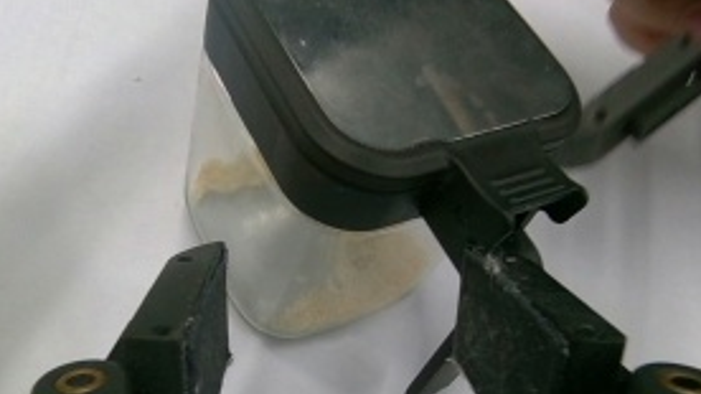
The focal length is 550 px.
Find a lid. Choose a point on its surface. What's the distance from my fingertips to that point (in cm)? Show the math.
Where the fingertips would meet: pixel (338, 289), depth ≈ 11.2 cm
Lid: pixel (400, 64), depth ≈ 12.3 cm
Forward = object depth - fingertip depth = 12.3 - 11.2 = 1.1 cm
Right of the fingertips ≈ 1.5 cm
Down from the fingertips ≈ -5.0 cm
Distance = √(forward² + right² + down²) = √(1.1² + 1.5² + (-5.0)²) = 5.3 cm
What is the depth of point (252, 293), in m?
0.167
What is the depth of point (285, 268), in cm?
15.1
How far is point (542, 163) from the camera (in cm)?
10.2
